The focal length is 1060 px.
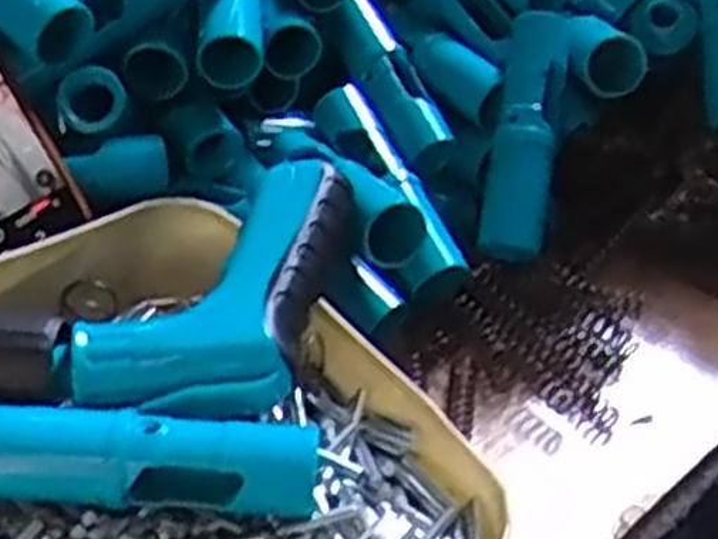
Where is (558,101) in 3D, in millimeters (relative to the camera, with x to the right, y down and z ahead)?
(97, -82, 517)

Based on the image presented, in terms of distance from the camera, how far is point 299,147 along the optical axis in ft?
1.687

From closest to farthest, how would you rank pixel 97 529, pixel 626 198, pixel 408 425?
pixel 97 529 < pixel 408 425 < pixel 626 198

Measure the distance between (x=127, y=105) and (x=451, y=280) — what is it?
16.5 cm

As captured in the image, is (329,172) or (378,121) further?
(378,121)

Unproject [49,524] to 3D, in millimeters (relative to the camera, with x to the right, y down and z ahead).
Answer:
(-102, 84, 356)

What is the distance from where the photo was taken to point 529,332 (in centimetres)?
48.2

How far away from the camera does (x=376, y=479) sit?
38.1cm

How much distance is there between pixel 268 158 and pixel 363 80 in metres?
0.066

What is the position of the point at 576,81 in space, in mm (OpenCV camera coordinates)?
(108, -93, 526)

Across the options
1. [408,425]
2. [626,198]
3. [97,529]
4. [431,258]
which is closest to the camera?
[97,529]

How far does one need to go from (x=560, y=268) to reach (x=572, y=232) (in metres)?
0.043

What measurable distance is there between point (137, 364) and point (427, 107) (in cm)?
22.5

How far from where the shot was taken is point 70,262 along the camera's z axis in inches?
17.34

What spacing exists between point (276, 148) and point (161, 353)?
0.183 meters

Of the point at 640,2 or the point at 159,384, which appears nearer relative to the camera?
the point at 159,384

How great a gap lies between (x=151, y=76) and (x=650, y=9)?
0.263 meters

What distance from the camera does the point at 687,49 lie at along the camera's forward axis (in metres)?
0.539

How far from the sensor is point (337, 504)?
14.60 inches

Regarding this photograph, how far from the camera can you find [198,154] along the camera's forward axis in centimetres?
48.3

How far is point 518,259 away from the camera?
49.6 centimetres

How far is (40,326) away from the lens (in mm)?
366

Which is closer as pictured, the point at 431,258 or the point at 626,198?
the point at 431,258
